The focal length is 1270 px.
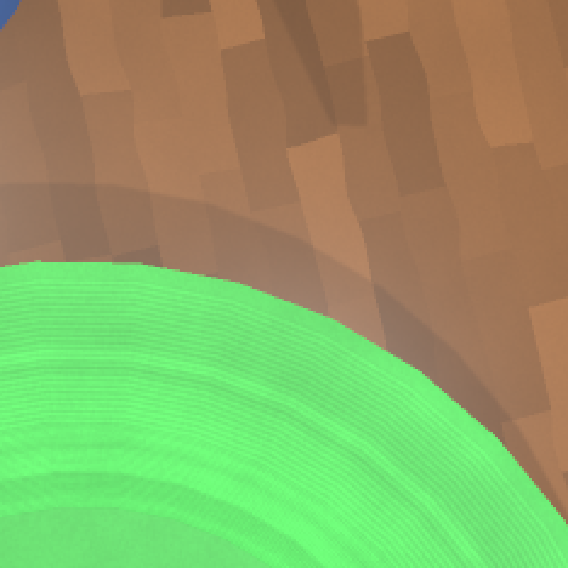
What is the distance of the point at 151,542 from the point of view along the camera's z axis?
0.248 metres

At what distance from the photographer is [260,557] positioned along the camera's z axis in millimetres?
247

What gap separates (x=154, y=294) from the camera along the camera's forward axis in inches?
9.49

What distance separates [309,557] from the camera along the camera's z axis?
245 millimetres

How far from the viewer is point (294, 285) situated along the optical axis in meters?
0.255

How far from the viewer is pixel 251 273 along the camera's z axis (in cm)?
25.6

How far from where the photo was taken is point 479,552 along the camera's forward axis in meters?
0.238

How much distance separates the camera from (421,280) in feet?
0.835

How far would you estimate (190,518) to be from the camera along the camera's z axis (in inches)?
9.75
